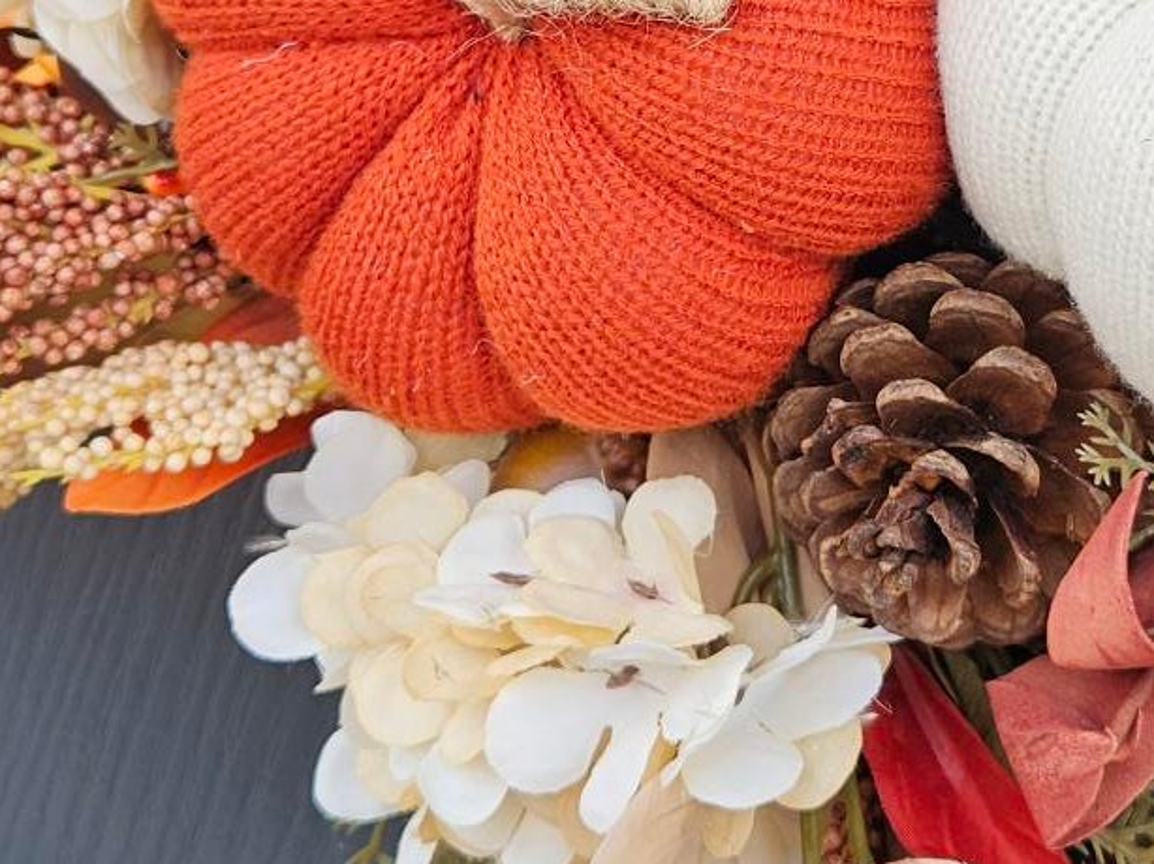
The width across the pine cone at [942, 446] works out to 47 millimetres.
The pine cone at [942, 446] has a depth from the camera of 390 millimetres.
